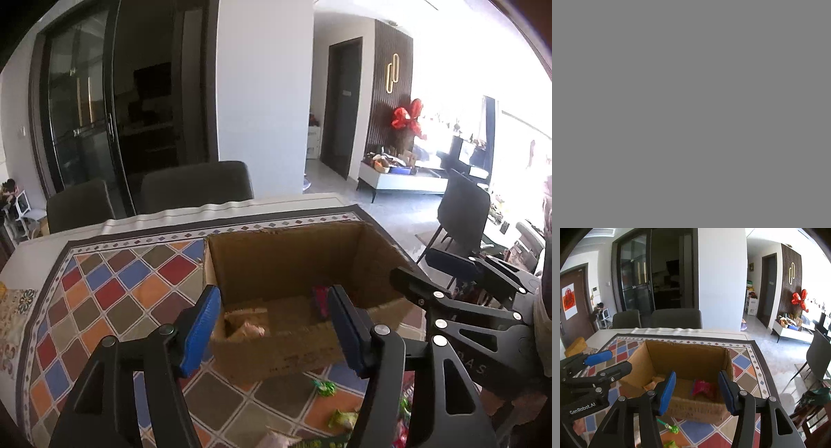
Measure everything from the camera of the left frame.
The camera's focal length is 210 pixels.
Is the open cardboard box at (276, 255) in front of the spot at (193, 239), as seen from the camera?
yes
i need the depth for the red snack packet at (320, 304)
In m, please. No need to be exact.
0.32 meters or so.
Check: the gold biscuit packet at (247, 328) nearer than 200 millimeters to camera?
no
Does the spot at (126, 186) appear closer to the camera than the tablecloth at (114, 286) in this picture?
no
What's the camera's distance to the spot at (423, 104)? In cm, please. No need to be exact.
It's roughly 189 centimeters from the lens.
